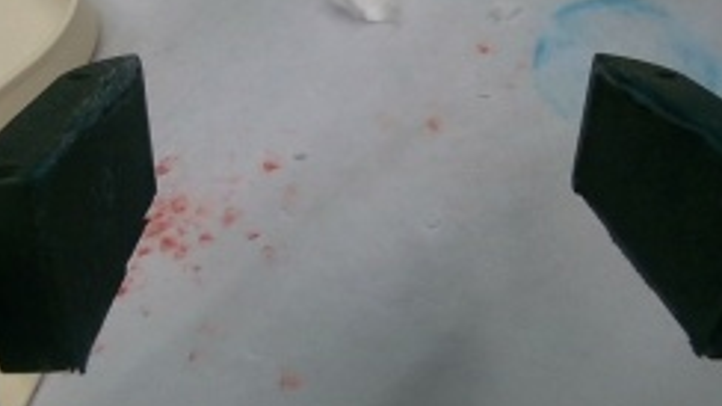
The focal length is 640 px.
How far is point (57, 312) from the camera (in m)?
0.08
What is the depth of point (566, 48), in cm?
17.6
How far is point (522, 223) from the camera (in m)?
0.15
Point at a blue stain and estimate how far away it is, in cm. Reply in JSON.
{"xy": [619, 25], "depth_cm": 17.7}
